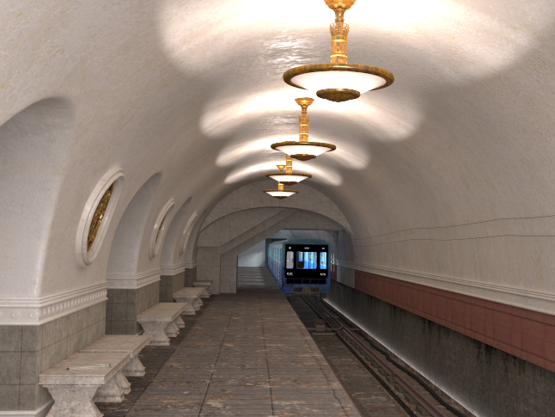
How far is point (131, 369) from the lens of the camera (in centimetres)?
1029

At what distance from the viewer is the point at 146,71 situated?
712 cm

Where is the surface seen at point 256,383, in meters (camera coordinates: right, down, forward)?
(-0.26, 2.22, 9.74)

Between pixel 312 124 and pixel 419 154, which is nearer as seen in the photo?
pixel 419 154

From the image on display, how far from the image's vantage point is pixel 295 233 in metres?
57.9

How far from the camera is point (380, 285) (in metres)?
21.5

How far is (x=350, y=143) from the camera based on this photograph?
1501 centimetres

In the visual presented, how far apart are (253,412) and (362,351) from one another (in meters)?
12.0

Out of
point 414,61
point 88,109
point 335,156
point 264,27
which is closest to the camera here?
point 88,109

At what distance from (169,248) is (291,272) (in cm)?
1461

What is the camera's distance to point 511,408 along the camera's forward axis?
10660 mm

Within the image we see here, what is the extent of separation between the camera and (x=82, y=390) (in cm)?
742

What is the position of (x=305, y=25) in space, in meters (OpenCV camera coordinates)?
(0.29, -1.87, 7.74)

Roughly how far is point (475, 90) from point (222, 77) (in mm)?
2980

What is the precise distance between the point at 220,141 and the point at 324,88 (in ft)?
23.9

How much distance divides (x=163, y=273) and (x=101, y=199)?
10.5 meters

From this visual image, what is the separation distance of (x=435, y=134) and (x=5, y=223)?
606 cm

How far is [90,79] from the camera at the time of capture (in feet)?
20.1

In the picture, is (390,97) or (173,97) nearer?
(173,97)

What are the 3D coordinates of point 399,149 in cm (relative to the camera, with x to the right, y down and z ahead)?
(210, -103, 1306)

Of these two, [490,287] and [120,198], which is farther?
[490,287]

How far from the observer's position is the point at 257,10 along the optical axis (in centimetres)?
697

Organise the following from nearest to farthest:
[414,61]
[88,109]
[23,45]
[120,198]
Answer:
[23,45] → [88,109] → [414,61] → [120,198]
